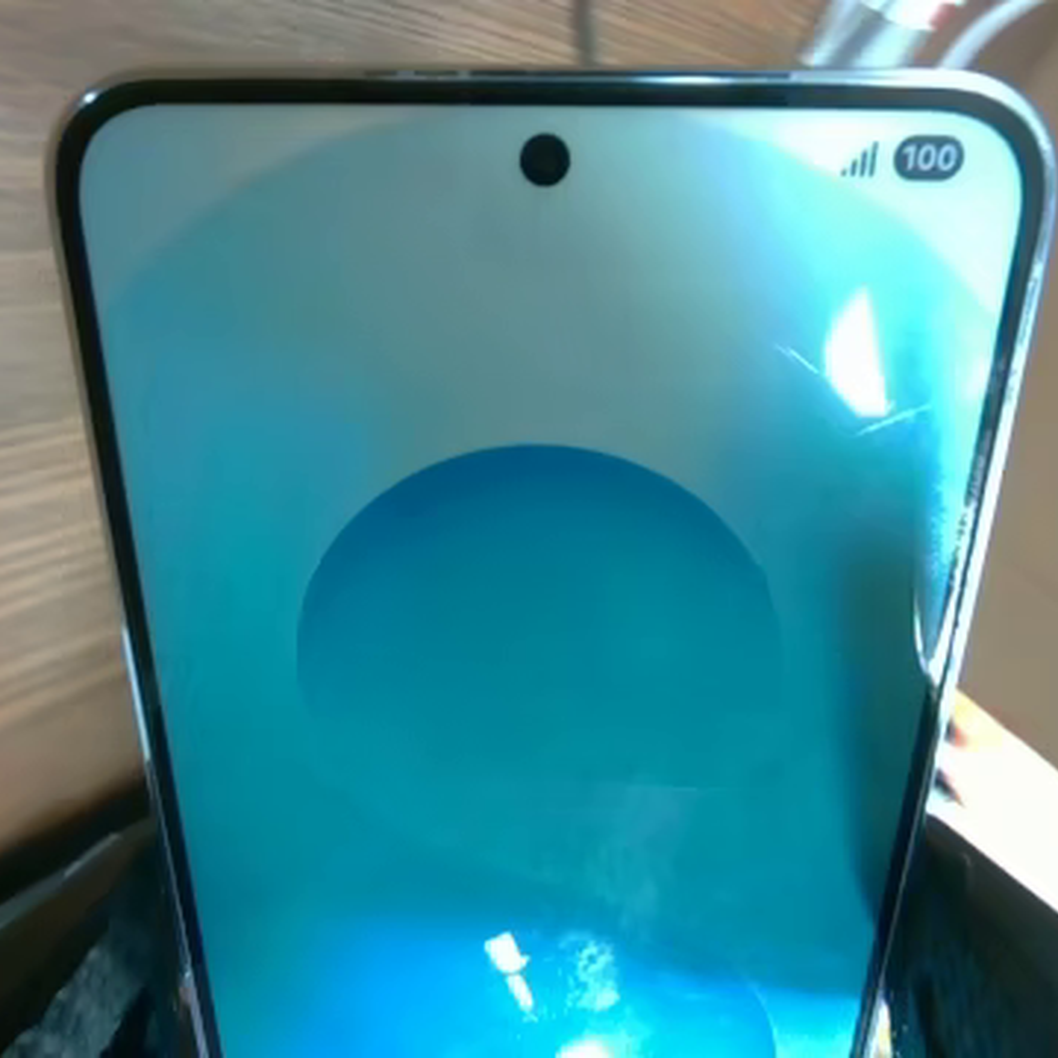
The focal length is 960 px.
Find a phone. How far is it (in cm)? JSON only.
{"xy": [548, 339], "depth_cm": 6.9}
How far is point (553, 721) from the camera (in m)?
0.082
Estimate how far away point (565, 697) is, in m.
0.081
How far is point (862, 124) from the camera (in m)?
0.063
